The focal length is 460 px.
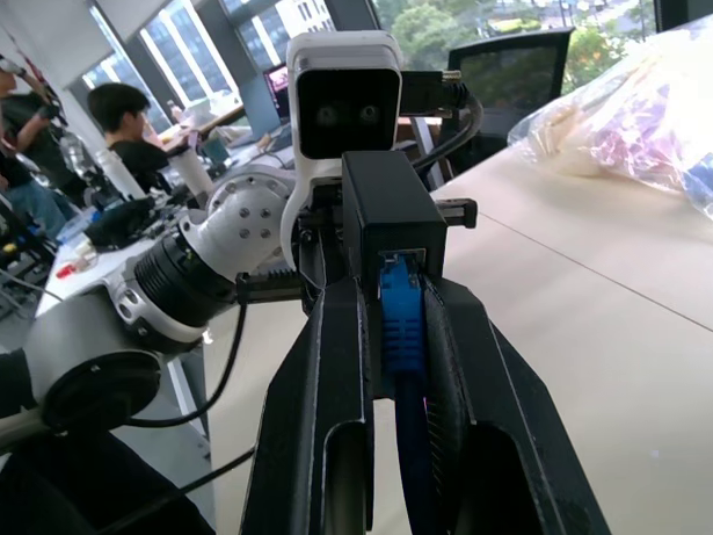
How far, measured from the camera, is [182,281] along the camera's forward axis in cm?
26.0

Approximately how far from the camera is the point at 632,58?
0.533 m

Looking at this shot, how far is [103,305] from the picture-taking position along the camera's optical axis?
0.263m

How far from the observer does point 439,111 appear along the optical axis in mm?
201

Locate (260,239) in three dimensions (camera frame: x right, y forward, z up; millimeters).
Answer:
(-55, 264, 16)

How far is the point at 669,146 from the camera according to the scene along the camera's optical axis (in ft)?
1.464

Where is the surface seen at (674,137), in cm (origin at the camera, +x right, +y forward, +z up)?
(31.5, 44.8, 12.9)

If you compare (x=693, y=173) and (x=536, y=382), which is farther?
(x=693, y=173)

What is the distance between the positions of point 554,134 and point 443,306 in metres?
0.548

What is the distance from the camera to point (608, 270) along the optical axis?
0.411 metres

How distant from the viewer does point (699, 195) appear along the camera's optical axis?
1.344 ft

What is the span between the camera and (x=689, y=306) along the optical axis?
34.4 cm

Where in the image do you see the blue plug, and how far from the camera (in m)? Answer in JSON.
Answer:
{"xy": [399, 317], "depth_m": 0.084}

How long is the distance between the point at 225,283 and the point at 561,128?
0.457 m

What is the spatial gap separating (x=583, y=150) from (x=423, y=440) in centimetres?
52.3

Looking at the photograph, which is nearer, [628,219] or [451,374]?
[451,374]

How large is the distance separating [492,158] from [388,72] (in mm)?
551

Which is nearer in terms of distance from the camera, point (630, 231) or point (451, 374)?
point (451, 374)
